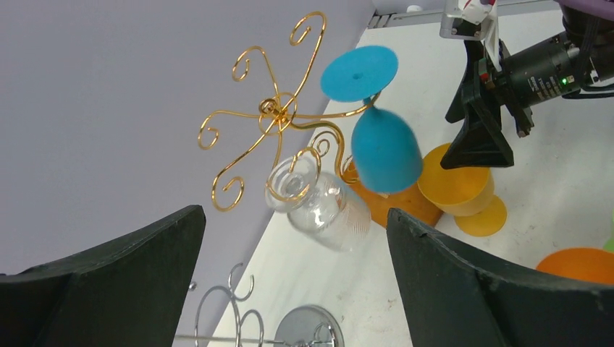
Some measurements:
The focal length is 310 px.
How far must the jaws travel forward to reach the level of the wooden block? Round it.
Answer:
Something like 9 inches.
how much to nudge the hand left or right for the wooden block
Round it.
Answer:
7 inches right or so.
